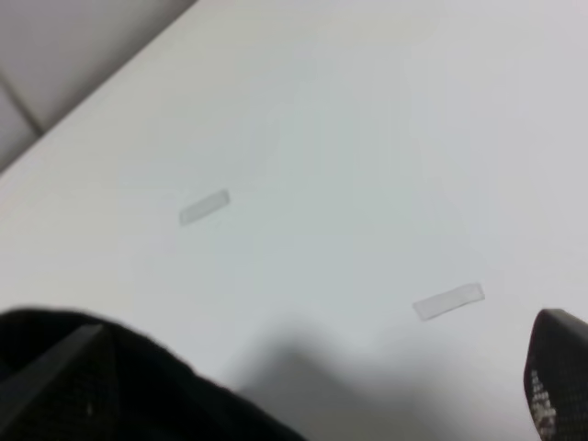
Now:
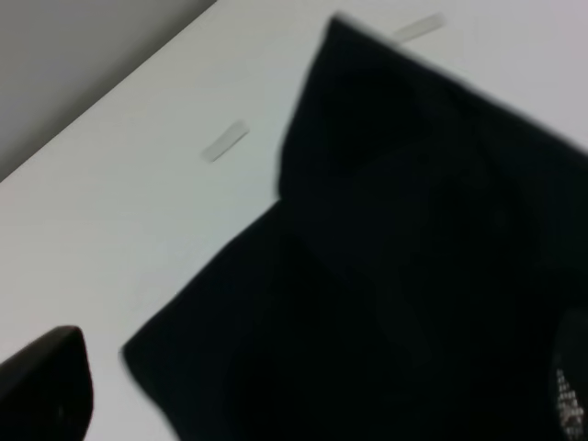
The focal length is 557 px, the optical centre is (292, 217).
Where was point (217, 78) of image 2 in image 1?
out of view
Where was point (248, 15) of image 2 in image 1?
[29, 193]
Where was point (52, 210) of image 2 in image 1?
out of view
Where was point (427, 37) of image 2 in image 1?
[205, 219]
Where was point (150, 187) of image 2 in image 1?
out of view
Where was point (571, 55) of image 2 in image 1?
[333, 240]
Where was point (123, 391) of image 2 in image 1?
out of view
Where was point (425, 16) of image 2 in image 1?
[204, 195]
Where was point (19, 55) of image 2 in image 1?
out of view
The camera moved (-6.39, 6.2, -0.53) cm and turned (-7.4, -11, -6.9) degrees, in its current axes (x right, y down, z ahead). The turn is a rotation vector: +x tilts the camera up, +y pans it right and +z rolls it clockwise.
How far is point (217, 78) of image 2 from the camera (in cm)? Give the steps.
Same point in image 1: out of view, so can't triangulate
Estimated depth ≈ 37.2 cm
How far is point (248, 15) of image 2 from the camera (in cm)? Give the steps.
Same point in image 1: (29, 193)
Lens distortion: small
With the camera's turn undone = (29, 193) rotated by (7.4, 11, 6.9) degrees = (156, 100)
Disparity in x = 156 - 248 = -92 px
Pixels from centre = 156 - 292 = -136 px
Depth = (focal length · move right - pixels from centre · move ahead) / disparity = (557 · (-6.39) - (-136) · (-0.53)) / (-92) = (-3559.23 - 72.08) / (-92) = -3631.31 / (-92) = 39.5 cm
